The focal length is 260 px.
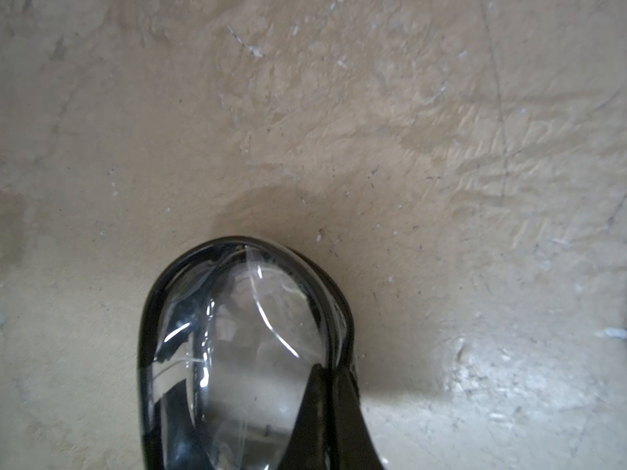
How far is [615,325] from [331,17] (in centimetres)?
14.1

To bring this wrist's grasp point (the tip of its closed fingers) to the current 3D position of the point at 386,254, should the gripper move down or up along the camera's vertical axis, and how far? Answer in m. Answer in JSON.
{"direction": "up", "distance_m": 0.042}

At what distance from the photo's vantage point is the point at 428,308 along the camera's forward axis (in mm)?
98

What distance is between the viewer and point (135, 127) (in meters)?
0.123

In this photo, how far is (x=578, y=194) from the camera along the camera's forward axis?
8.2 cm

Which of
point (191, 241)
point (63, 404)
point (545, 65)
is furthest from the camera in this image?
point (63, 404)

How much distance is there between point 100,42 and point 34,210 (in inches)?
3.45

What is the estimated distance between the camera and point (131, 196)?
128mm

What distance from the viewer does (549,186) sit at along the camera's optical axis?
8.4 centimetres

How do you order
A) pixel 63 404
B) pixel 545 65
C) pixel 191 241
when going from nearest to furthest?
pixel 545 65
pixel 191 241
pixel 63 404

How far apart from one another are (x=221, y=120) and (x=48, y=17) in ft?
0.335

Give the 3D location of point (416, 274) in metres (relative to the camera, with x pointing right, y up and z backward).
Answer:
(0.039, -0.014, -0.098)

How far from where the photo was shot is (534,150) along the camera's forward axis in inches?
3.31

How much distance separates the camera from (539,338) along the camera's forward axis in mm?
89

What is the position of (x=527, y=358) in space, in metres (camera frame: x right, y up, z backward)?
(0.077, -0.041, -0.091)

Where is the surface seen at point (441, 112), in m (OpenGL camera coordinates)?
(0.045, 0.041, -0.090)

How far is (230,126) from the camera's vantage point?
4.39 inches

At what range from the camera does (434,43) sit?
8.9 cm

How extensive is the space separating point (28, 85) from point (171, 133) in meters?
0.085

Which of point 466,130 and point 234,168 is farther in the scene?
point 234,168

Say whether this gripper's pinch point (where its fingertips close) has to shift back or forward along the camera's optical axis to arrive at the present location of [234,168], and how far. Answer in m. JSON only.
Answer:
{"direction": "forward", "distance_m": 0.017}

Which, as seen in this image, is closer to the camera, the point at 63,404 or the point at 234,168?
the point at 234,168

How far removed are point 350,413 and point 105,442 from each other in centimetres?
15.5

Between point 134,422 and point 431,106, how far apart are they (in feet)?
0.641

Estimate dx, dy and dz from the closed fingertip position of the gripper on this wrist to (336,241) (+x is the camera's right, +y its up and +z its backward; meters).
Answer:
(0.004, 0.047, -0.009)

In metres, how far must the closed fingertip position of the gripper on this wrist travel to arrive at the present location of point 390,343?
0.028

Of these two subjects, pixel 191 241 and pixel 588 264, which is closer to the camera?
pixel 588 264
